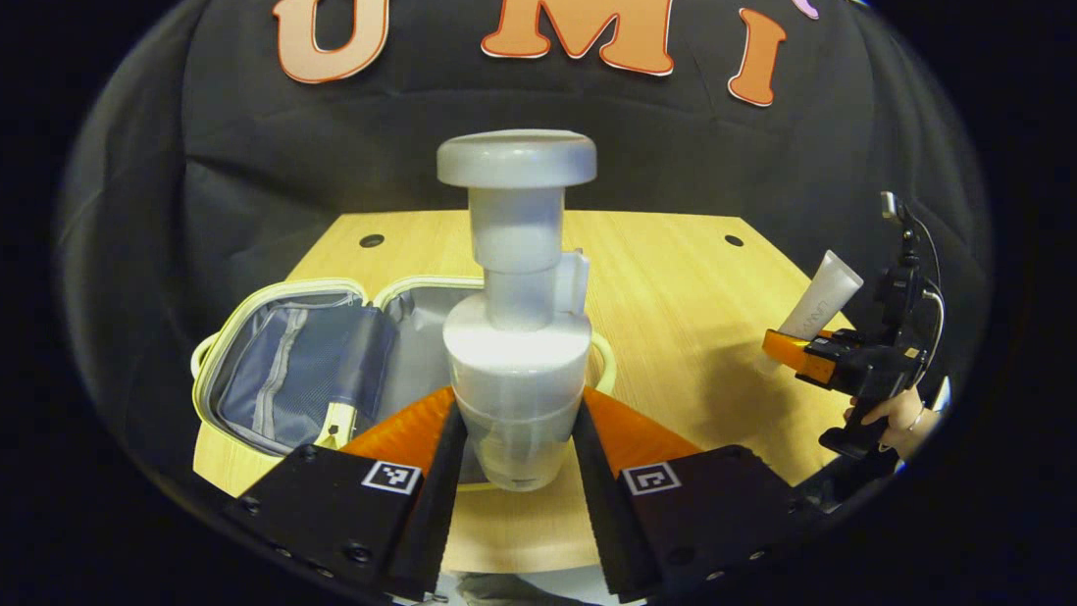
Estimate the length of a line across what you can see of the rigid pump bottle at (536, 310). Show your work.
Real size ≈ 4.3 cm
Edges: (451, 310), (583, 310)
Apparent size = 583 − 451 = 132 px
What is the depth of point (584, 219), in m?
0.731
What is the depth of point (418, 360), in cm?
37.2
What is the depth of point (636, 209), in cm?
74.7
